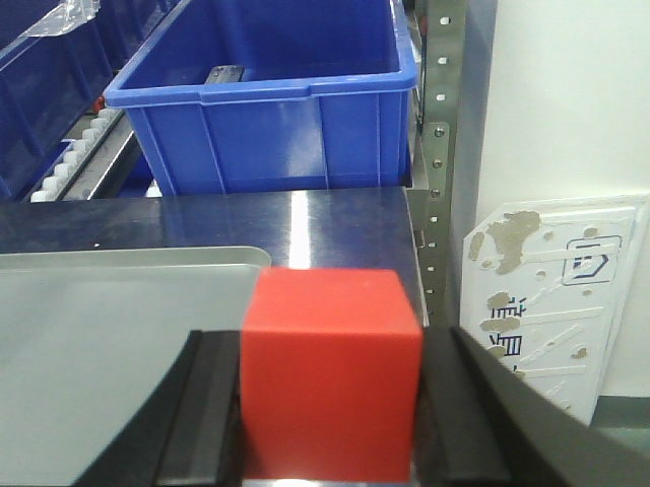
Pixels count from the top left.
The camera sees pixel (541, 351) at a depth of 36.6 in.
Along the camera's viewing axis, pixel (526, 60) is 28.3 in out.
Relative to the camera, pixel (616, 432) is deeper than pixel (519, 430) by 38.3 in.
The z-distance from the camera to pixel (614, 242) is 33.4 in.
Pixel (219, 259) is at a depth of 19.4 in.
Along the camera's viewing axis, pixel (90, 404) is 14.3 in out.
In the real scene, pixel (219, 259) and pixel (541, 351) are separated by 27.3 in, point to point.
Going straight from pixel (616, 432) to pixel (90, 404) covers 42.2 in.
